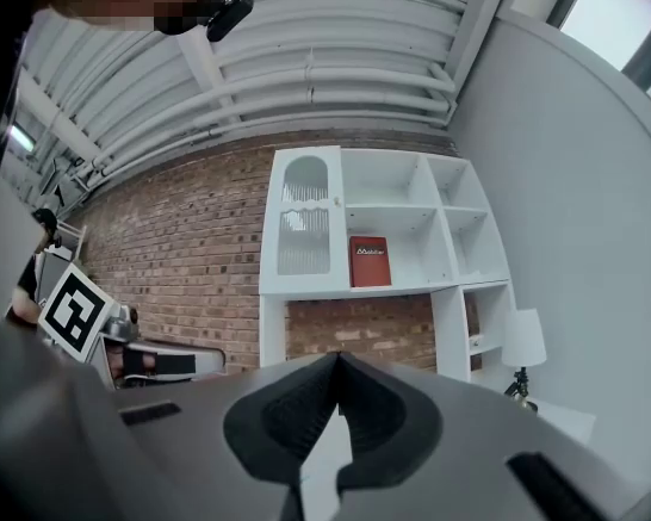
Verify: the spot at (273,284) has smaller depth from the camera than the spot at (216,123). True or false?
True.
Give me the depth of the spot at (355,254). [cm]
78
distance camera the spot at (394,134)
[cm]
127
Distance of the spot at (482,281) from the lens (cm)?
56
Depth to the spot at (484,335), please. [cm]
65
What depth would a depth sensor at the camera report for the spot at (246,308) (cm)?
90
